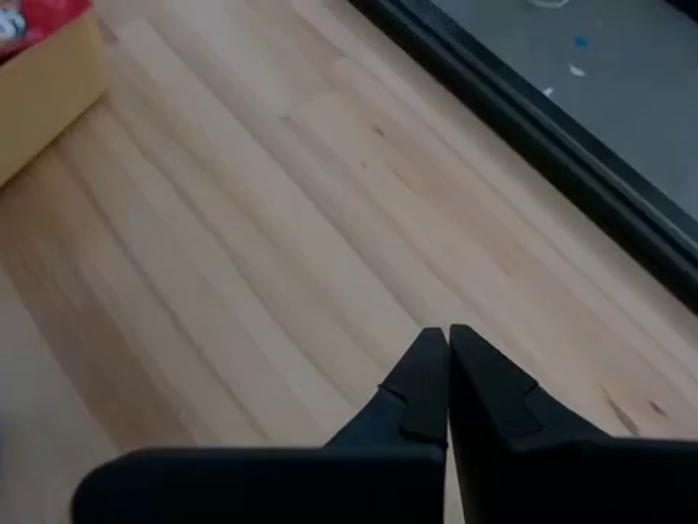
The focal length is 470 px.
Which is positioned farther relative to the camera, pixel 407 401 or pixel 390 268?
pixel 390 268

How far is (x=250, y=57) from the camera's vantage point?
325 millimetres

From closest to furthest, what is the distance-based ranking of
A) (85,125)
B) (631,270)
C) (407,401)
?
(407,401)
(631,270)
(85,125)

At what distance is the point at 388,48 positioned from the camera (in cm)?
33.9

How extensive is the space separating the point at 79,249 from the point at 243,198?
0.09 m

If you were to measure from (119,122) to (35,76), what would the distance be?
0.05m

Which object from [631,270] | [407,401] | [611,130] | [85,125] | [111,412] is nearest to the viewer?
[407,401]

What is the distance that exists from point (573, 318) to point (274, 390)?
0.533 ft

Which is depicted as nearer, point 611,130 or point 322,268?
point 322,268

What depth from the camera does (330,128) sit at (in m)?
0.30

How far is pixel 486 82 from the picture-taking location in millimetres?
310

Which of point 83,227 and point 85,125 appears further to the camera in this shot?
point 85,125

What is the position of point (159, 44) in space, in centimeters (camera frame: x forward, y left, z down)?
(32.5, 12.5, -14.5)

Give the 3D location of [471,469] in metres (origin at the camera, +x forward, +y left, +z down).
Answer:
(0.075, -0.020, 0.034)

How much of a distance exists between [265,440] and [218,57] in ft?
0.81

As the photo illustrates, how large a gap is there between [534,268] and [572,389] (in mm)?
69

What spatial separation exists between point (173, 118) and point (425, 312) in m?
0.19

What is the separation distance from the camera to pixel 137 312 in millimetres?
238

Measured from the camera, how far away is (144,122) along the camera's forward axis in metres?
0.29

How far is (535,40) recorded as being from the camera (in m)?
1.69

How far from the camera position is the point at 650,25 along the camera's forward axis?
1.79 metres

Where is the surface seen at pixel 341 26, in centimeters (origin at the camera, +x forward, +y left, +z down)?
(34.6, 0.5, -17.1)

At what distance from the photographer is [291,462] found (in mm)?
36
